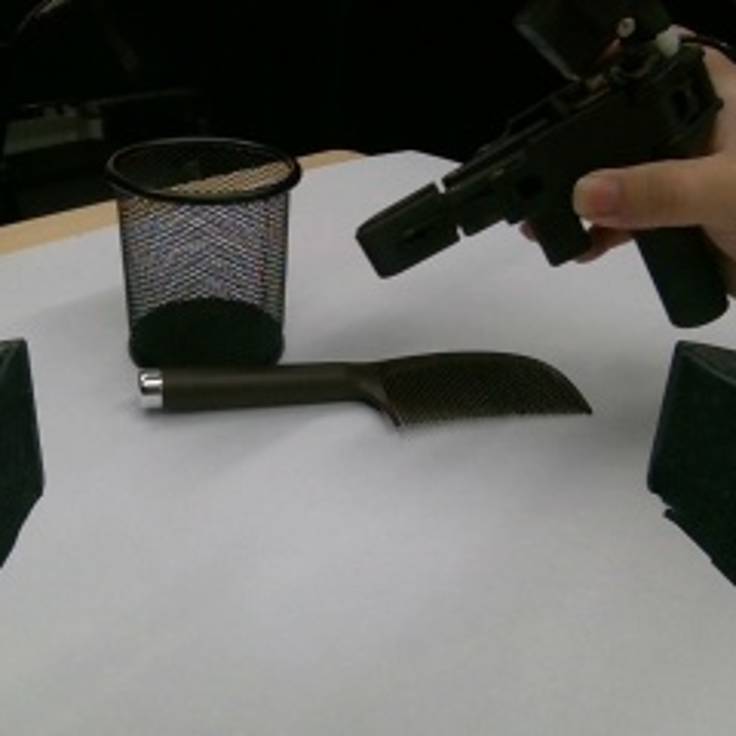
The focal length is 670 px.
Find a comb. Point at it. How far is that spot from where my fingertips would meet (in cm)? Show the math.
Where the fingertips would meet: at (362, 380), depth: about 11.2 cm
Comb: at (375, 387), depth: about 32.2 cm
Forward = object depth - fingertip depth = 32.2 - 11.2 = 21.0 cm
Right of the fingertips: about 2.5 cm
Down from the fingertips: about 0.7 cm
Straight-line distance = sqrt(forward^2 + right^2 + down^2) = sqrt(21.0^2 + 2.5^2 + 0.7^2) = 21.2 cm
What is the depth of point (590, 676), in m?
0.212
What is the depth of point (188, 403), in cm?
30.4
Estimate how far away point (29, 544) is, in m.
0.243
